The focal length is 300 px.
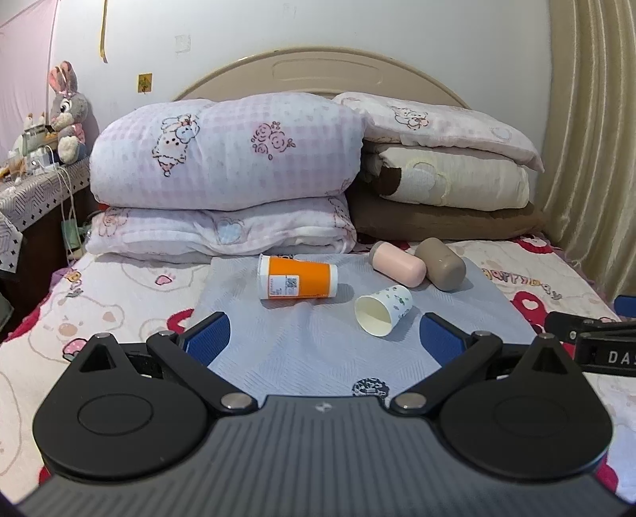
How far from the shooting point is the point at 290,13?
0.862 m

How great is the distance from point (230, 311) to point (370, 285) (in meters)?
0.263

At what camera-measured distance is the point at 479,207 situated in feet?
2.409

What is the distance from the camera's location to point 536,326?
0.472 meters

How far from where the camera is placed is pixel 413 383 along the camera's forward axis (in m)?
0.358

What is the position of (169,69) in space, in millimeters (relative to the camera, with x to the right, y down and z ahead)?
(-618, -720, 936)

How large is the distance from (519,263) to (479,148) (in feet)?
1.081

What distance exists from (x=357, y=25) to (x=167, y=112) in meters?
0.794

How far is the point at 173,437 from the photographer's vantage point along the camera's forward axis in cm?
4.4

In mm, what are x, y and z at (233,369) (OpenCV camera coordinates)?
(-120, 168, 369)

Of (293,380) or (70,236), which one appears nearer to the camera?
(293,380)

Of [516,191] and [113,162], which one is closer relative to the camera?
[113,162]

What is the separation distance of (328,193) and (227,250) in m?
0.246

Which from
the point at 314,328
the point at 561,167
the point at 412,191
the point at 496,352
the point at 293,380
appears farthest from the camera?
the point at 561,167

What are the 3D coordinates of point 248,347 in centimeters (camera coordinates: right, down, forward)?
(-10.7, 14.9, 41.2)

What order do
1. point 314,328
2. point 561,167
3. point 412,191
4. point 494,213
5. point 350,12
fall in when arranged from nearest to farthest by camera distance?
point 314,328 < point 412,191 < point 494,213 < point 350,12 < point 561,167

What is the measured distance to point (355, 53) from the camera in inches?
35.15

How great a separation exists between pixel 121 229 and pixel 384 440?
26.42 inches

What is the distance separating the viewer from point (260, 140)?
524 millimetres

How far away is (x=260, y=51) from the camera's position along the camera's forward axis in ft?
3.056

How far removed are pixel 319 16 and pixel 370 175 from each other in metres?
0.710

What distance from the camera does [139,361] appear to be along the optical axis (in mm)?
82

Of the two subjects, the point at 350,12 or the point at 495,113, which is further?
the point at 495,113
